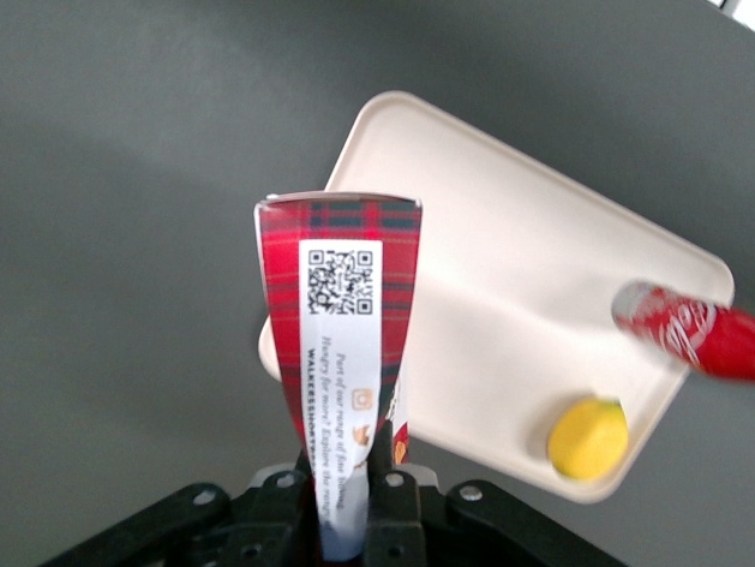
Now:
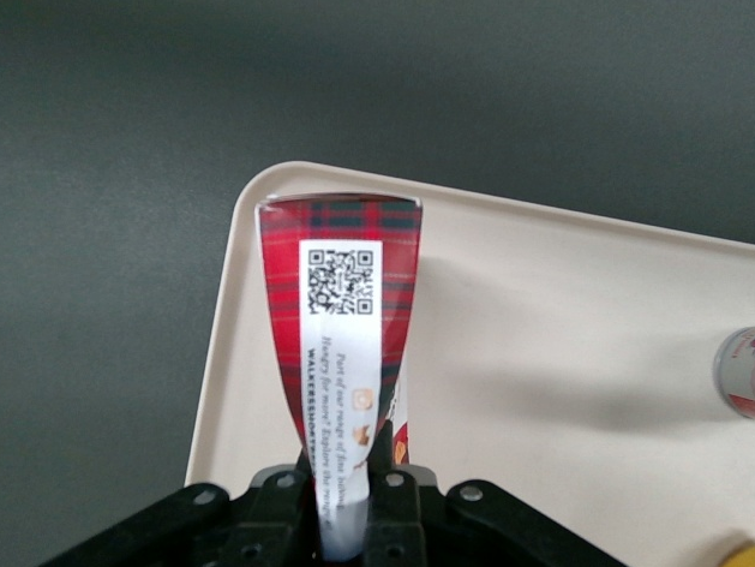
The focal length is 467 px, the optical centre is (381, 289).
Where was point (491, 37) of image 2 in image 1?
[555, 41]
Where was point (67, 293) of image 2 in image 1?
[232, 137]
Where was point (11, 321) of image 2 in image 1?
[193, 146]
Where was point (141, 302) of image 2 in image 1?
[278, 157]
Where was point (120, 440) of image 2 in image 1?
[246, 241]
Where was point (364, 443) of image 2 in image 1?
moved
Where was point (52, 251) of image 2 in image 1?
[228, 106]
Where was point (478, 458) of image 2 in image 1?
[458, 310]
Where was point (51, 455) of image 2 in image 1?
[202, 238]
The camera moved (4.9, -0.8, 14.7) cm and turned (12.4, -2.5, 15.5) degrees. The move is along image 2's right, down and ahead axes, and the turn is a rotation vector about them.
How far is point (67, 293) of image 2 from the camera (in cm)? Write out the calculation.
Match in image 1: (232, 137)
Lens distortion: small
Corrected for the turn = (232, 137) rotated by (-12.4, 2.5, -15.5) degrees = (239, 283)
Disparity in x = 239 − 67 = 172 px
Pixels from centre = 239 − 381 = -142 px
Depth = (focal length × move right − pixels from centre × move ahead) ÷ disparity = (467 × 4.9 − (-142) × 14.7) ÷ 172 = (2288.3 − (-2087.4)) ÷ 172 = 4375.7 ÷ 172 = 25.4 cm
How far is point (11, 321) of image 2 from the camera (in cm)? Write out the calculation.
Match in image 1: (193, 146)
Lens distortion: small
Corrected for the turn = (193, 146) rotated by (-12.4, 2.5, -15.5) degrees = (205, 301)
Disparity in x = 205 − 11 = 194 px
Pixels from centre = 205 − 381 = -176 px
Depth = (focal length × move right − pixels from centre × move ahead) ÷ disparity = (467 × 4.9 − (-176) × 14.7) ÷ 194 = (2288.3 − (-2587.2)) ÷ 194 = 4875.5 ÷ 194 = 25.1 cm
